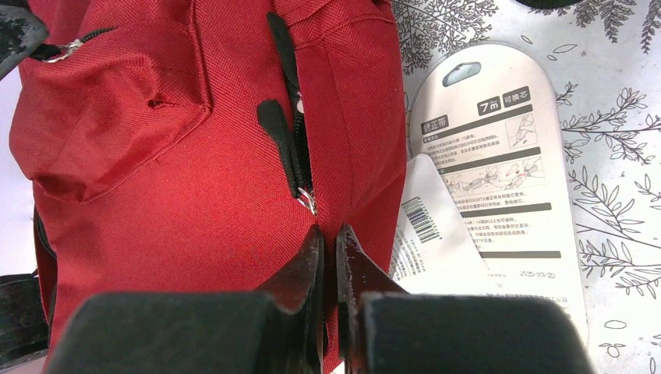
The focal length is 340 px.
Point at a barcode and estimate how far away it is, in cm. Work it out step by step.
Location: (414, 208)
Edge pixels: (410, 200), (431, 239)
Size in the image = sqrt((431 - 410)**2 + (239 - 200)**2) = 44 px
Real size ~ 2.5 cm
Distance from the camera = focal length * real size / size in the image = 340 * 2.5 / 44 = 19.3 cm
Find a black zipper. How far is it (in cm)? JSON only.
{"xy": [290, 140], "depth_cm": 13.9}
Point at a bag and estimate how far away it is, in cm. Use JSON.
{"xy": [207, 128], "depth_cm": 15.8}
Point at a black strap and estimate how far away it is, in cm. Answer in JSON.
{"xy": [23, 327], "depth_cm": 33.0}
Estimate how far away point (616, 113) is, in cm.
15.5
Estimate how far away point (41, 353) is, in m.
0.348
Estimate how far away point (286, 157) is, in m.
0.138
